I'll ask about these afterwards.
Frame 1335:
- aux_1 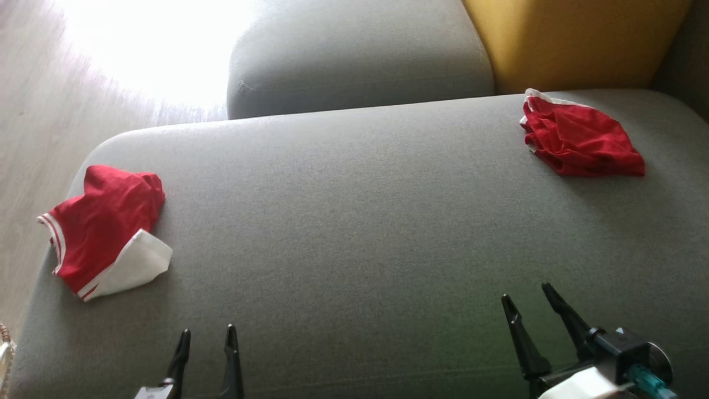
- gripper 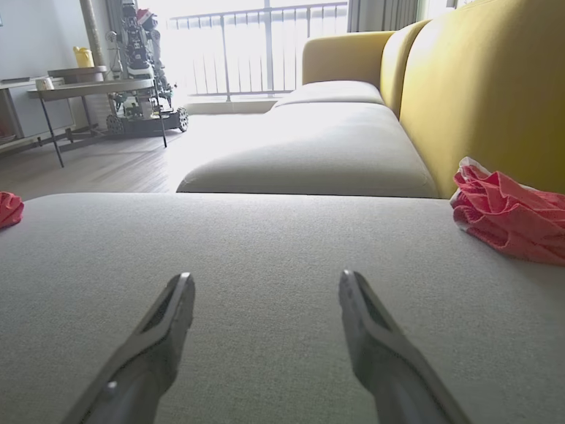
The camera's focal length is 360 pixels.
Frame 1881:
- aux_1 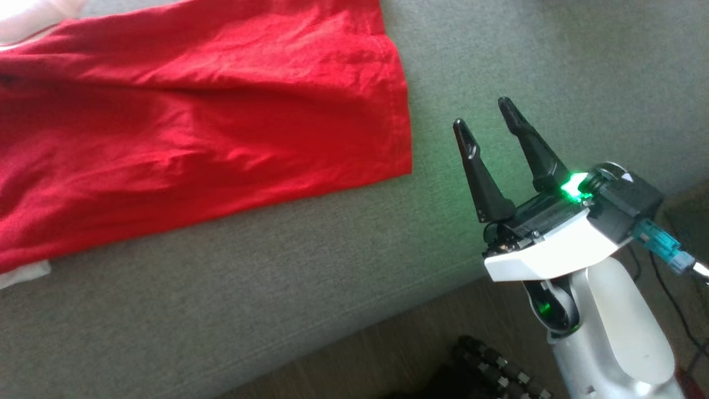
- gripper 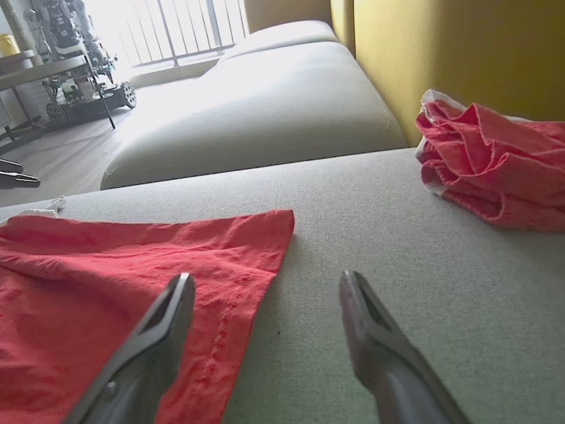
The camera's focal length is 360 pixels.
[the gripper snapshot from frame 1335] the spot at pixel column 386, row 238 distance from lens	40 centimeters.
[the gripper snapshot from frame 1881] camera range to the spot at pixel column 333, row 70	96 centimeters.
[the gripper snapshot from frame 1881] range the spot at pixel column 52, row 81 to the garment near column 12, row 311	331 centimeters.
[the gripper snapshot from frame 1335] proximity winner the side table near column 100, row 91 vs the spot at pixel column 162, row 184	The spot at pixel column 162, row 184.
